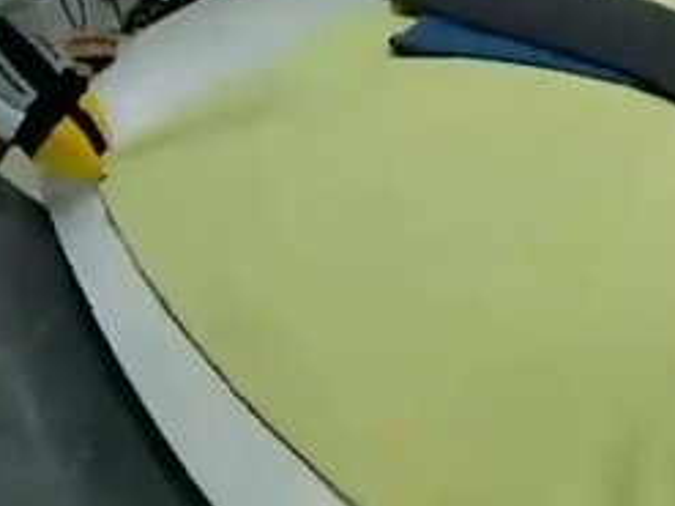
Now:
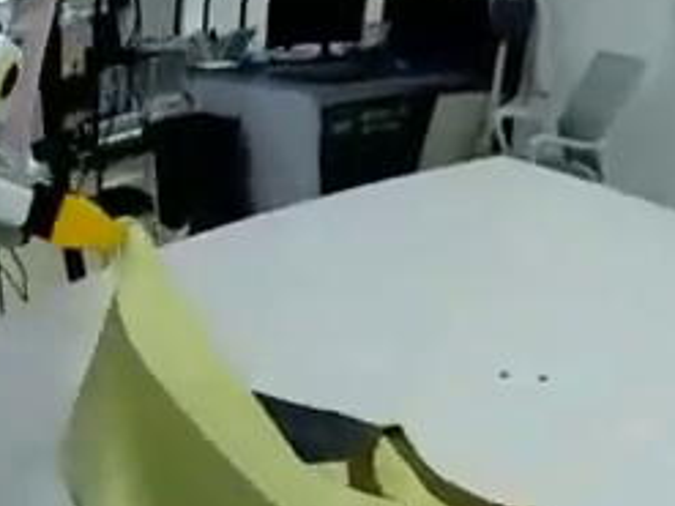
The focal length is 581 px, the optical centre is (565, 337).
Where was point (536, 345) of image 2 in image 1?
out of view
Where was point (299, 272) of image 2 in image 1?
out of view
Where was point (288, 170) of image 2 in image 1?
out of view
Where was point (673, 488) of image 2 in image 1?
out of view
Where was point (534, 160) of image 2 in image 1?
out of view
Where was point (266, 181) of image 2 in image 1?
out of view
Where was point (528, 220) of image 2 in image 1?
out of view
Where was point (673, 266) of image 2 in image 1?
out of view
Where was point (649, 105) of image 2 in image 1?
out of view
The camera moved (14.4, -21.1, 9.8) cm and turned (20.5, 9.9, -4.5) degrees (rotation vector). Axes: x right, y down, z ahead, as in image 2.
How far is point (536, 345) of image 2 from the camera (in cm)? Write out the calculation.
In image 1: out of view, so can't triangulate
Depth: about 53.8 cm
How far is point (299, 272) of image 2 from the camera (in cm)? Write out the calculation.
In image 1: out of view, so can't triangulate
Depth: about 59.0 cm
